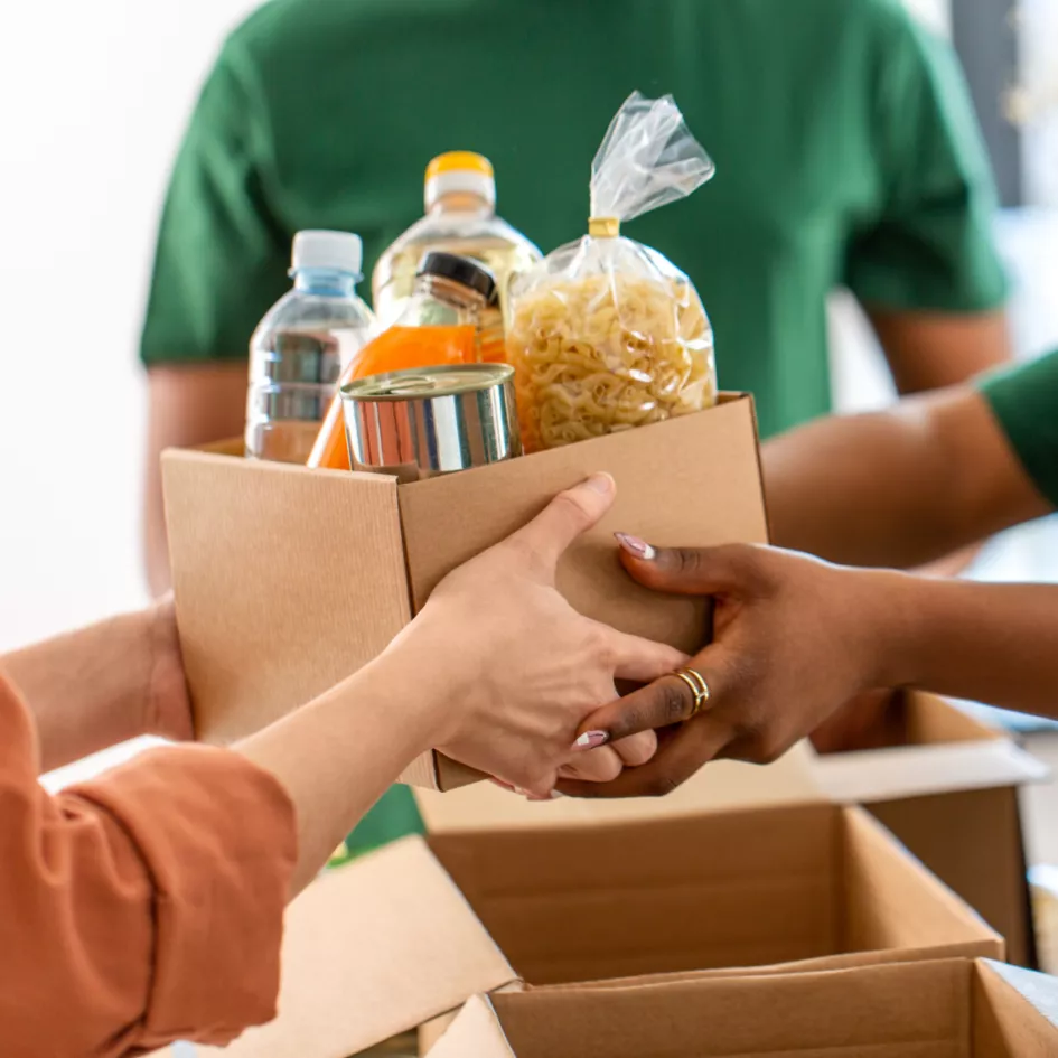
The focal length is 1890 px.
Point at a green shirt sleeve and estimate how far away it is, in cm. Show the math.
Position in the image: (216, 230)
Edges: (198, 359), (230, 41)
Size in pixels = √((230 − 198)² + (359 − 41)²) = 320 px
Real size ≈ 21.8 cm
Distance = focal length × real size / size in pixels = 1890 × 21.8 / 320 = 128.8 cm
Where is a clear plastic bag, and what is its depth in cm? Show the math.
Position in the image: (615, 297)
Edges: (581, 438), (662, 99)
Size in pixels = √((662 − 581)² + (438 − 99)²) = 349 px
Real size ≈ 15.1 cm
Distance = focal length × real size / size in pixels = 1890 × 15.1 / 349 = 81.8 cm
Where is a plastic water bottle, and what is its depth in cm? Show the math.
Position in the image: (305, 346)
Edges: (269, 458), (343, 232)
Size in pixels = √((343 − 269)² + (458 − 232)²) = 238 px
Real size ≈ 11.0 cm
Distance = focal length × real size / size in pixels = 1890 × 11.0 / 238 = 87.4 cm
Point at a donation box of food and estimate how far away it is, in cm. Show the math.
Position in the image: (425, 520)
Edges: (190, 671), (700, 307)
Size in pixels = √((700 − 190)² + (671 − 307)²) = 627 px
Real size ≈ 27.0 cm
Distance = focal length × real size / size in pixels = 1890 × 27.0 / 627 = 81.4 cm
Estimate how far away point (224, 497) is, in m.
0.83
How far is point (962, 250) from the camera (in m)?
1.33
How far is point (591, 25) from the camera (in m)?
1.24
